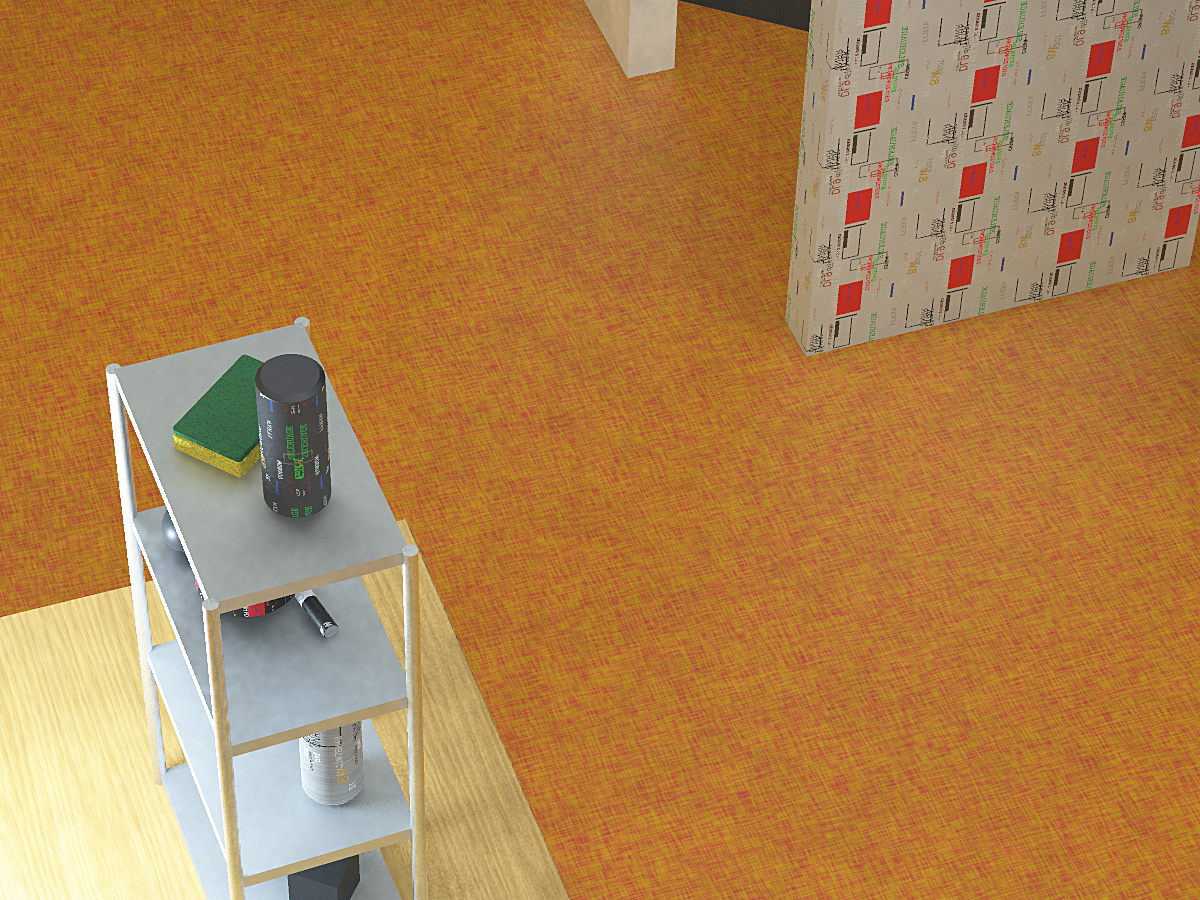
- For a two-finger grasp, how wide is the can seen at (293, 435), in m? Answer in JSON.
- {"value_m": 0.05}
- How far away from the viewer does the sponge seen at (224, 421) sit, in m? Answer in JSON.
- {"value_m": 2.67}
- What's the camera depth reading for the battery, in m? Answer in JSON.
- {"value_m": 2.77}
